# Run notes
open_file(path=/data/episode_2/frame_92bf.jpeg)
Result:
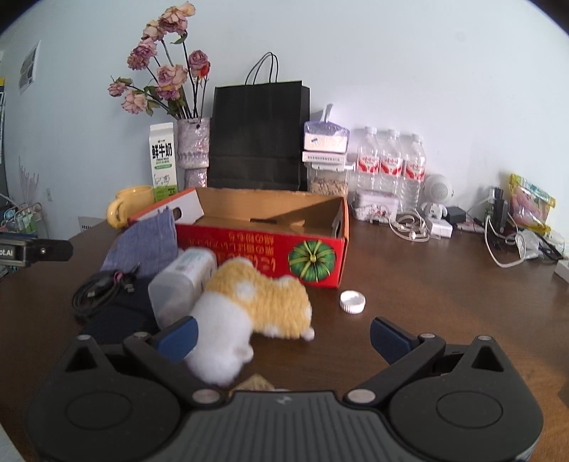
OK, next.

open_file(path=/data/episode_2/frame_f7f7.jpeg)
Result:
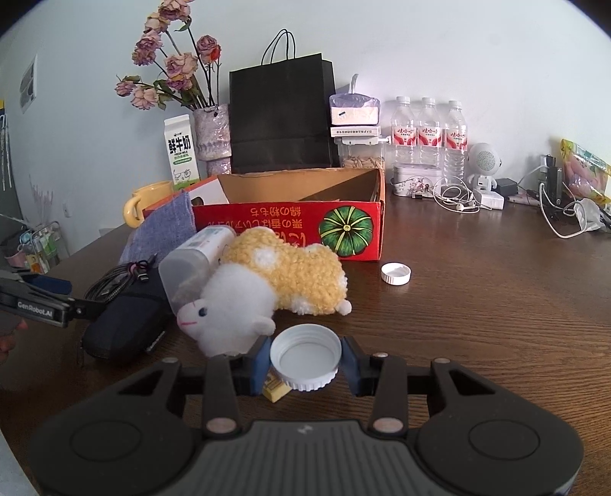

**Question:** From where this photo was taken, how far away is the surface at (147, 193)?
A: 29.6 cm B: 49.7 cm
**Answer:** B

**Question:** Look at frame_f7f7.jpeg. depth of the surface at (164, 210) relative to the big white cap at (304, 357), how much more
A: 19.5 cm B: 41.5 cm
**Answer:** A

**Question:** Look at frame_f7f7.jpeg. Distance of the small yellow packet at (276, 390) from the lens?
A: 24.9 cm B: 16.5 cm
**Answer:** B

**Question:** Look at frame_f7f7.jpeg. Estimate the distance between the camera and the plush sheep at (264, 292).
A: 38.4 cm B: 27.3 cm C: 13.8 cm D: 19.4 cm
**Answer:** D

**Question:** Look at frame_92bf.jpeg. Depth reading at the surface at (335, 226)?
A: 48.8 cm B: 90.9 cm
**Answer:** A

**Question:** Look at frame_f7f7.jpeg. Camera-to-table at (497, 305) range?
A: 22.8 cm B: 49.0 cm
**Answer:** A

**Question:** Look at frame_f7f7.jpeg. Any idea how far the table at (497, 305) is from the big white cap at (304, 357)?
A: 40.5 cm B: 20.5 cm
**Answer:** B

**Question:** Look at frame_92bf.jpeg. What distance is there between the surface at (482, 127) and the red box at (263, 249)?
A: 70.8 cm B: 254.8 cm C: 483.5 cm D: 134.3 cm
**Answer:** A

